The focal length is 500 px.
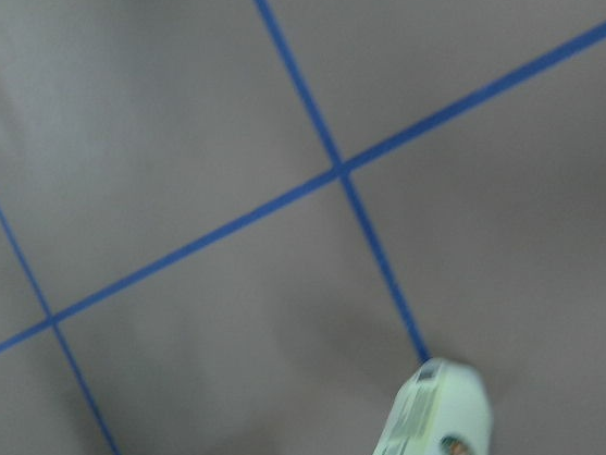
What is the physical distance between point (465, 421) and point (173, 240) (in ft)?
1.041

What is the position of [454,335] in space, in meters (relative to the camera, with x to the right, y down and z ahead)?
(0.125, 0.090, 0.410)

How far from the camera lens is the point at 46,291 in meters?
0.593

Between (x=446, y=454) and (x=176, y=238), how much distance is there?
0.322m

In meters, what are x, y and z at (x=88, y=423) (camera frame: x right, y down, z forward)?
(-0.259, 0.237, 0.611)

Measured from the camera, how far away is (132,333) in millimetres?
553

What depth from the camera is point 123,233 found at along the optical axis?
52.9 cm

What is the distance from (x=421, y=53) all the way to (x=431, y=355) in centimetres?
24.4

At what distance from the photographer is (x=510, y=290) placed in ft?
1.263

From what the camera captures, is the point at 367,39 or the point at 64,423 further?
the point at 64,423

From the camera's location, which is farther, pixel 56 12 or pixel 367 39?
pixel 56 12

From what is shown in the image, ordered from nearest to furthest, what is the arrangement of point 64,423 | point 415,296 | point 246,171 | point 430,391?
point 430,391 < point 415,296 < point 246,171 < point 64,423

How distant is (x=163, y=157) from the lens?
49.0 centimetres

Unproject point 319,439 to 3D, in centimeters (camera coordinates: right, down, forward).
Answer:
(1.6, 20.5, 48.3)

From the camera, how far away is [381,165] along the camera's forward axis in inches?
16.00

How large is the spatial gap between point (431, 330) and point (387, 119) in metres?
0.178

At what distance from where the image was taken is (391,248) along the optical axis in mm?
417

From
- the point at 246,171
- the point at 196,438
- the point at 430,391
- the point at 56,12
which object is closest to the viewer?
the point at 430,391

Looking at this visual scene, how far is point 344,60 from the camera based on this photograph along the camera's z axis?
0.402m

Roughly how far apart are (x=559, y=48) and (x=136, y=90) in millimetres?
366

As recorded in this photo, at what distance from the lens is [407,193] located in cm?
40.2

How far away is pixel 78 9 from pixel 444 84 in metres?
0.360

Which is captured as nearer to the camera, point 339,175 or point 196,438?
point 339,175
